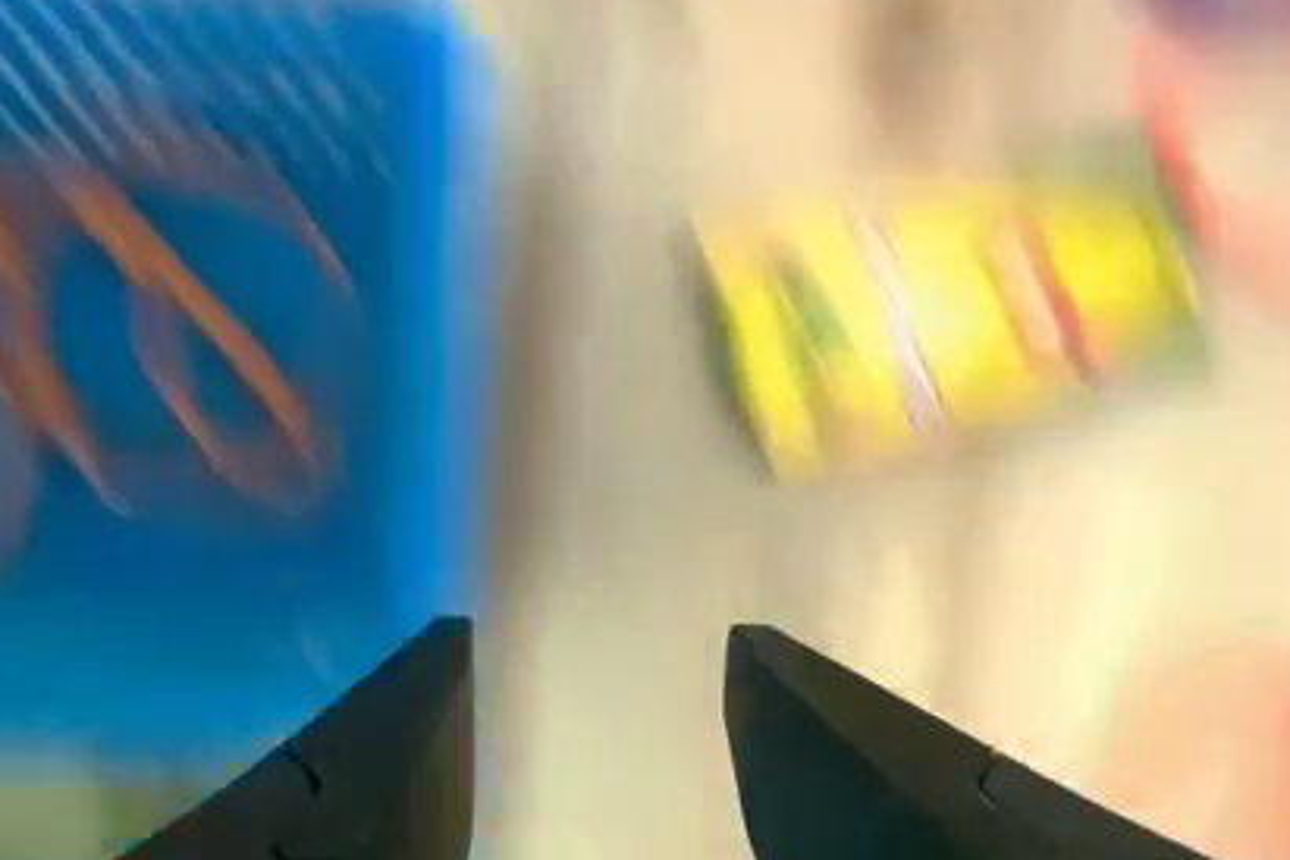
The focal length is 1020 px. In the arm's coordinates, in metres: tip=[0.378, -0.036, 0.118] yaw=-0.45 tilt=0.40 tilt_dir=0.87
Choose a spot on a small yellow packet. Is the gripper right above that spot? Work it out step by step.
Small yellow packet: pixel (930, 312)
Going straight down, the gripper lands at: (508, 617)
Error right in the picture ≈ 0.083 m
Error up in the picture ≈ 0.061 m
Picture right, in the arm's axes = (cos(yaw), sin(yaw)) = (cos(-0.45), sin(-0.45)) = (0.900, -0.435)
Picture up, in the arm's axes = (-sin(yaw), cos(yaw)) = (0.435, 0.900)
Move = error right × picture right + error up × picture up = 0.083 × (0.900, -0.435) + 0.061 × (0.435, 0.900) = (0.101, 0.019) m
Target = tip + move = (0.378, -0.036) + (0.101, 0.019) = (0.479, -0.017) m
Distance to move = √(0.101² + 0.019²) = 0.103 m
Lined up (within 0.02 m)? 0.103 ≥ 0.02, so no
